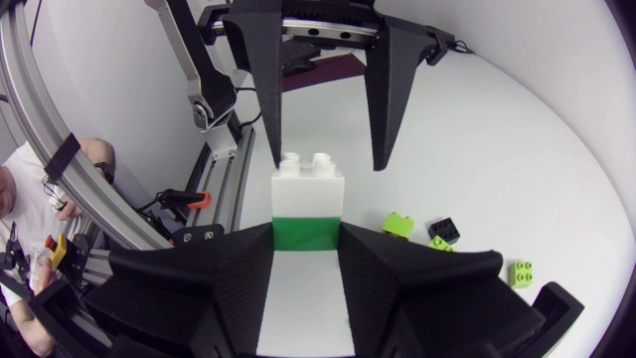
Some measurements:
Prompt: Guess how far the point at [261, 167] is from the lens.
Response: 42.7 cm

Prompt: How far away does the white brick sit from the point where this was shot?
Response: 10.5 cm

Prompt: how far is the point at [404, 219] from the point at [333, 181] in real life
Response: 15.1 cm

